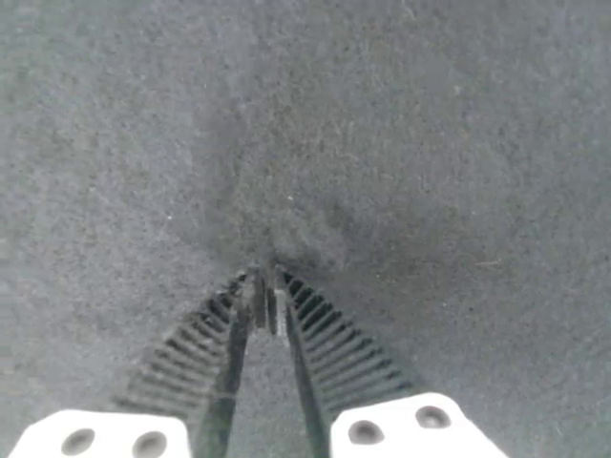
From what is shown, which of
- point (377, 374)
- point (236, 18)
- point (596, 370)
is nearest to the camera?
point (377, 374)

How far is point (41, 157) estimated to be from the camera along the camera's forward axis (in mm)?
121

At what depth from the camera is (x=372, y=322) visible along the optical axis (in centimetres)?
13.4

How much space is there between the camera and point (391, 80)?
0.119 m

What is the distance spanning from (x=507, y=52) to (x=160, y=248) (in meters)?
0.111

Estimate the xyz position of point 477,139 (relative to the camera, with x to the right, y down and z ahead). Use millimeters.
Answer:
(50, -23, 122)

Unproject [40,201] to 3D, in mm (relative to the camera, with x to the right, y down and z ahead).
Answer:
(-74, -6, 124)

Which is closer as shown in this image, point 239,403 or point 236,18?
point 236,18

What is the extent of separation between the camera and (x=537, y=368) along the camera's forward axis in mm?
137

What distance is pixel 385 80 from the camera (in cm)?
11.9

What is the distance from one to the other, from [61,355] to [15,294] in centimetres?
2.3

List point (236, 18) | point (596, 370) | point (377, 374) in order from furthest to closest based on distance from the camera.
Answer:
point (596, 370), point (236, 18), point (377, 374)

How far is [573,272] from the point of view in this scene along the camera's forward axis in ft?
0.430

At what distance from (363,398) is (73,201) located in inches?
3.77

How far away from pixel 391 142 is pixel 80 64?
87 mm

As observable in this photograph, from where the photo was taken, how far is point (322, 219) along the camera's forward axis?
0.127m

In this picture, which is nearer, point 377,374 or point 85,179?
point 377,374

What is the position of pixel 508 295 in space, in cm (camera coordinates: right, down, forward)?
(6.3, 2.2, 13.2)

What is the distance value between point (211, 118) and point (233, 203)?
0.024 meters

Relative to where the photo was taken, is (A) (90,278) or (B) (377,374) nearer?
(B) (377,374)

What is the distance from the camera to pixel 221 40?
0.116 meters

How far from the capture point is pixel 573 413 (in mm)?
140

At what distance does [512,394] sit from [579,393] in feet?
0.073
